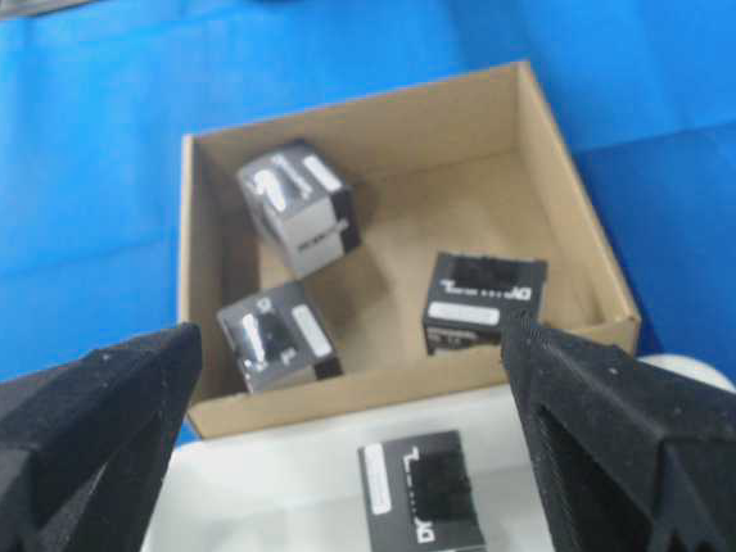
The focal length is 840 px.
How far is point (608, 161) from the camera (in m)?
0.529
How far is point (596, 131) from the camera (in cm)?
54.6
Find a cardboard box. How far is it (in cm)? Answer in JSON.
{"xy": [457, 166], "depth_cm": 55.6}
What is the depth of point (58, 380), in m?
0.111
